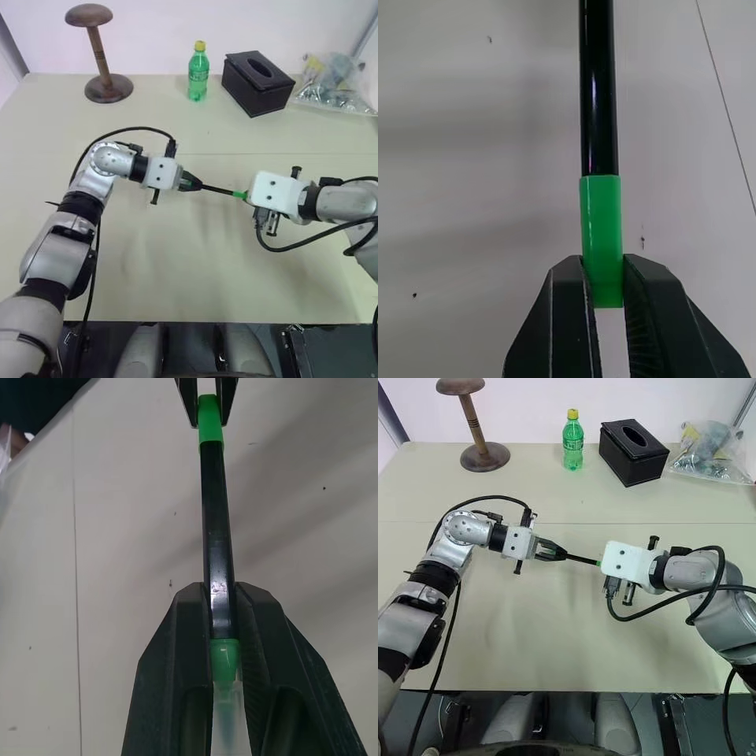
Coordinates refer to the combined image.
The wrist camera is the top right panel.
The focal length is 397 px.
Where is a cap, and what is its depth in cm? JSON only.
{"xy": [602, 232], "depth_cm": 9.7}
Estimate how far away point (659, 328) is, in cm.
6.7
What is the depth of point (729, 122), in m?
0.25
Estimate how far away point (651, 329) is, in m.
0.07
